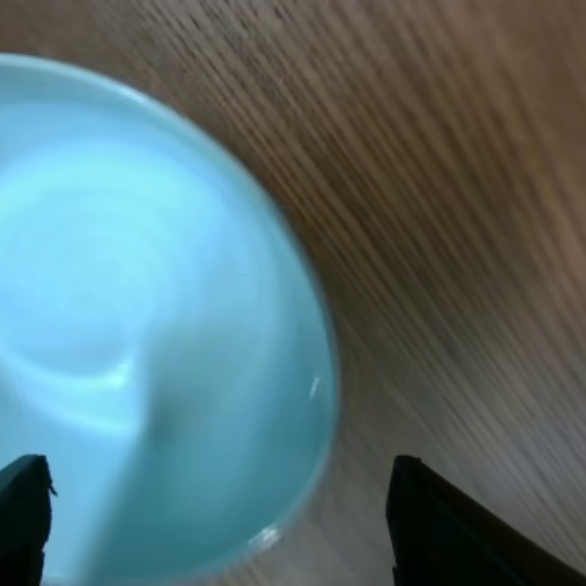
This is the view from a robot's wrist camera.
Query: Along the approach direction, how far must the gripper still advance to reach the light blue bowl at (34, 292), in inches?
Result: Around 2.6 in
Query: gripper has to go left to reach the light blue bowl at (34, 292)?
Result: Yes
